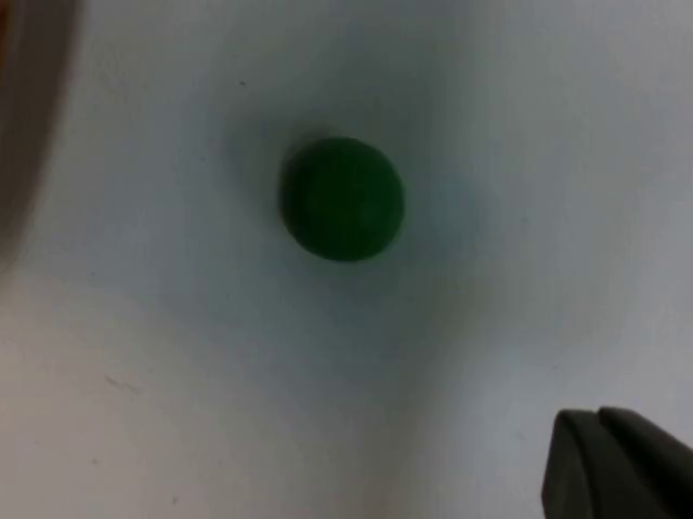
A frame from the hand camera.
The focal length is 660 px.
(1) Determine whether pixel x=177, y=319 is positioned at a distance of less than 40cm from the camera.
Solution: Yes.
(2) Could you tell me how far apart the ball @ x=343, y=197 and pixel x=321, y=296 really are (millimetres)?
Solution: The distance is about 50mm.
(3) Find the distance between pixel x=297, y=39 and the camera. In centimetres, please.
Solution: It's roughly 25.5cm from the lens.
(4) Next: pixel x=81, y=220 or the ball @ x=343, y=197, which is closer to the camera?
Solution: The ball @ x=343, y=197 is nearer.
